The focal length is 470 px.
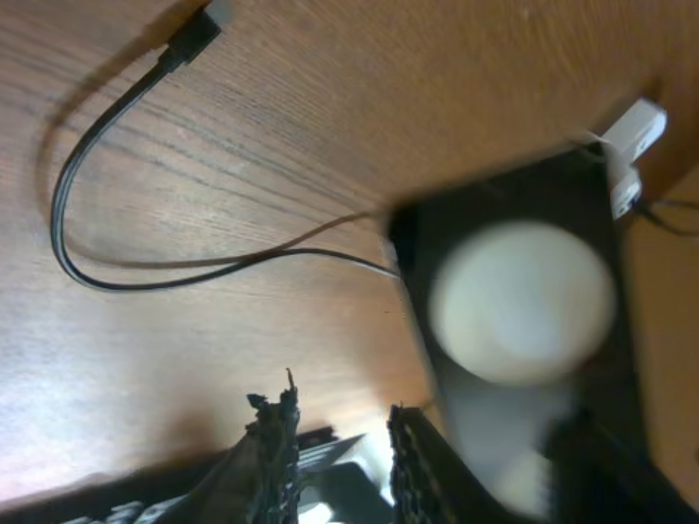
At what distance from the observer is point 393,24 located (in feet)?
0.74

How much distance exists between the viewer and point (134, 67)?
176 mm

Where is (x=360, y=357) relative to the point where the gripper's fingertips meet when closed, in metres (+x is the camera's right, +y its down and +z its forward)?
(0.012, 0.072, 0.430)

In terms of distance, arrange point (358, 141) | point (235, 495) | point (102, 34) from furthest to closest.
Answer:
point (358, 141) > point (102, 34) > point (235, 495)

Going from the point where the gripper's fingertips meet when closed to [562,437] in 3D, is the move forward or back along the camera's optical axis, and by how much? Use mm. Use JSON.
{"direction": "forward", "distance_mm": 83}

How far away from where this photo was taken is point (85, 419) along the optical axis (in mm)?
322

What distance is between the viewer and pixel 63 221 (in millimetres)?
206

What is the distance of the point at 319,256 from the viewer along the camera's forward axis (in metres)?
0.34

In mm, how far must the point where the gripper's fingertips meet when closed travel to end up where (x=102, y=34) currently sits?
156

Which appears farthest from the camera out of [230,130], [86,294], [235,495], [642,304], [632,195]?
[642,304]

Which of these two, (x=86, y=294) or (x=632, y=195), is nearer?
(x=86, y=294)

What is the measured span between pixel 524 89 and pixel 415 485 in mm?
317

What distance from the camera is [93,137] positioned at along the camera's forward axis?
182mm

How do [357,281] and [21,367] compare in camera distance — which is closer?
[21,367]

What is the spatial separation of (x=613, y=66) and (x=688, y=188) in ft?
1.73

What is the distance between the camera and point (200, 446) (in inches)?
18.09

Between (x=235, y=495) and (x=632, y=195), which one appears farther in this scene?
(x=632, y=195)

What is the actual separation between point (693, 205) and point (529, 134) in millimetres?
568

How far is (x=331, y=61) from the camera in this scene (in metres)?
0.22

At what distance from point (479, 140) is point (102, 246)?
0.26 metres

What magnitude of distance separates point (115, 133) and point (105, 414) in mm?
225

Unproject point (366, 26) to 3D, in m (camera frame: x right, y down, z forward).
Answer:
(0.008, -0.109, 0.219)

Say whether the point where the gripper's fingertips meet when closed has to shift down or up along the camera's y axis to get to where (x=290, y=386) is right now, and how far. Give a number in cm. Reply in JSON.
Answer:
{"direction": "down", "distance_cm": 9.2}

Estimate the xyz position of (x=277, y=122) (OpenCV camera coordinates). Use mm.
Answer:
(-35, -68, 231)

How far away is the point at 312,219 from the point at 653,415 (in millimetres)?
717

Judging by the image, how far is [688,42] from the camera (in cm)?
41.4

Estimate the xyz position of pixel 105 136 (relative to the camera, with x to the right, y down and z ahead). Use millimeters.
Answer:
(-97, -50, 189)
